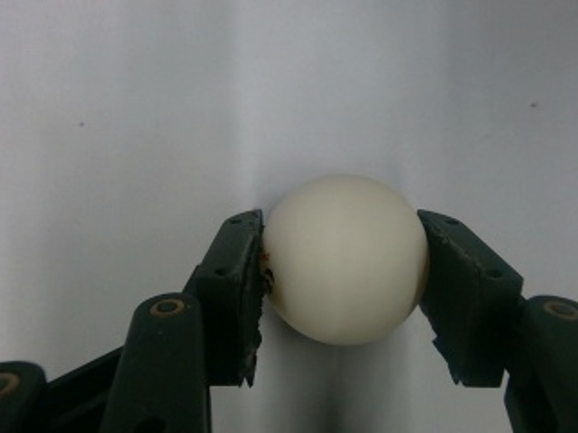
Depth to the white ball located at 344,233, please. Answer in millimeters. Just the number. 71
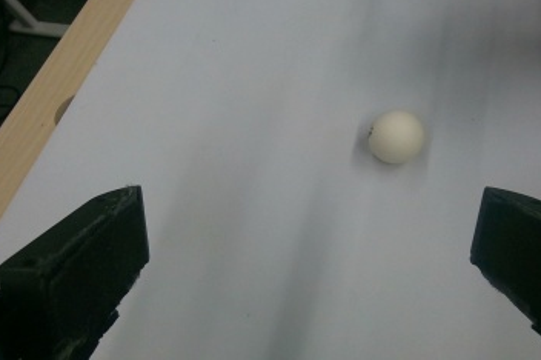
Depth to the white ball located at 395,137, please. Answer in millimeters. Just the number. 235
